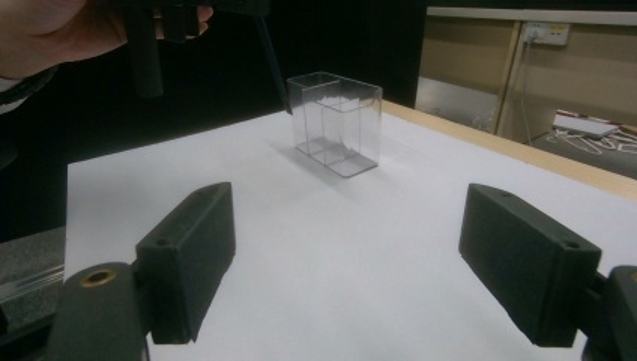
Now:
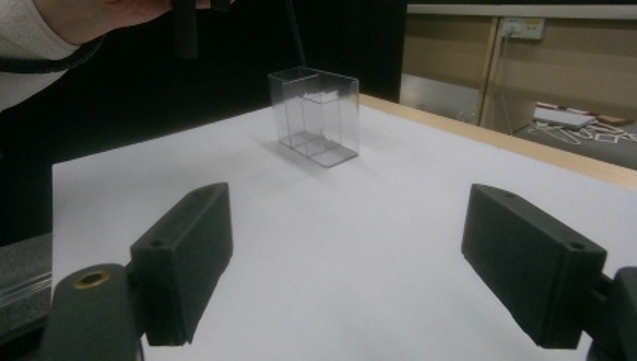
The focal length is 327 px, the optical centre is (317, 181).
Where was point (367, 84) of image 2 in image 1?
[385, 90]
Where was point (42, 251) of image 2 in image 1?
[57, 244]
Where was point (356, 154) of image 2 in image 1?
[376, 164]
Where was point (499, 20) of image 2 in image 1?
[522, 24]
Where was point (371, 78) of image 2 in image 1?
[388, 82]
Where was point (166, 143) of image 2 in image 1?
[180, 145]
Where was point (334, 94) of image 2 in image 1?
[355, 101]
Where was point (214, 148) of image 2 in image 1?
[228, 152]
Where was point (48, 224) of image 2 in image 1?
[62, 221]
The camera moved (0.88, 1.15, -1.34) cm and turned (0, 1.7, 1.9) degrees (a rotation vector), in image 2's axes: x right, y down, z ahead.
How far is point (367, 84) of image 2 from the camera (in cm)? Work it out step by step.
Same point in image 1: (385, 90)
Lens distortion: small
Without the rotation = (385, 90) rotated by (0, -1.7, -1.9) degrees = (372, 88)
Shift in x = 372 − 367 = 5 px, too small to triangulate
Estimated depth ≈ 129.0 cm
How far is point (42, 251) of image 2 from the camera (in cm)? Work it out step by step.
Same point in image 1: (57, 244)
Lens distortion: small
Without the rotation = (57, 244) rotated by (0, -1.7, -1.9) degrees = (43, 255)
Shift in y = 255 − 251 = 4 px, too small to triangulate
Estimated depth ≈ 140.8 cm
